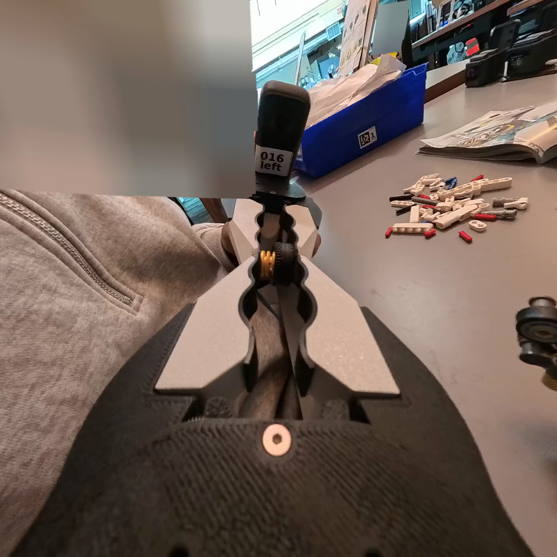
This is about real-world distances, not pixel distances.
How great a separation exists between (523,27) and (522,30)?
0.034 meters

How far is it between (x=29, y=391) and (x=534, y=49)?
83.0 centimetres

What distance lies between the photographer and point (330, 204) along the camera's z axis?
0.402 metres

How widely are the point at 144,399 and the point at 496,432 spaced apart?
156 mm

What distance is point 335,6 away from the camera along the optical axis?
170.98 inches

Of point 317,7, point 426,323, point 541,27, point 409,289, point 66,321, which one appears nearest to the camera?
point 66,321

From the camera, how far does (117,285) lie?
172 millimetres

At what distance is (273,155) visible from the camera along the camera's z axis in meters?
0.241

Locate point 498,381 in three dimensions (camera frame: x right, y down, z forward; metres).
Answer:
(0.120, 0.056, 0.127)

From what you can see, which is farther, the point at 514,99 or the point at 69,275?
the point at 514,99

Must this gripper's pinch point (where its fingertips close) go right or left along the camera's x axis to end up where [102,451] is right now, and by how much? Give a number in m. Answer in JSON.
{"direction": "left", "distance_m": 0.039}

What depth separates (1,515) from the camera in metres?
0.086

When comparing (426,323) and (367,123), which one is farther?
(367,123)

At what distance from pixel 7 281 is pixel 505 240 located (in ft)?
1.099

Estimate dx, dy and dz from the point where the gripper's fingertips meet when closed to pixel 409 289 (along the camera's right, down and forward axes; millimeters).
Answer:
(112, 23, 46)

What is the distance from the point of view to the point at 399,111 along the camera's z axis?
492 millimetres

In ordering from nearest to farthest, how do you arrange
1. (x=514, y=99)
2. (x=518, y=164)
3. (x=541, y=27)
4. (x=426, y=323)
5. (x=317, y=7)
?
(x=426, y=323), (x=518, y=164), (x=514, y=99), (x=541, y=27), (x=317, y=7)

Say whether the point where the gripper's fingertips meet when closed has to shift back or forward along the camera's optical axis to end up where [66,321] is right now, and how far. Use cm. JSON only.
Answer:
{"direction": "back", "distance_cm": 2.4}

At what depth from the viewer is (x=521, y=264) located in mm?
172

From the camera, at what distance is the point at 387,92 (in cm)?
46.6

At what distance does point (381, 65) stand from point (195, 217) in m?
4.168

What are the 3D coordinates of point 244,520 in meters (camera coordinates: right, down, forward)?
(-0.006, 0.041, 0.040)

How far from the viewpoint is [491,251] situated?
19.2 centimetres

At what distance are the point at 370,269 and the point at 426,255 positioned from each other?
5.0 centimetres

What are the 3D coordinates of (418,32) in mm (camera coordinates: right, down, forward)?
(1894, -3321, 3156)

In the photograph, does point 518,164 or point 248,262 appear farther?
point 518,164

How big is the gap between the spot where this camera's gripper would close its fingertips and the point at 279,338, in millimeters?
94
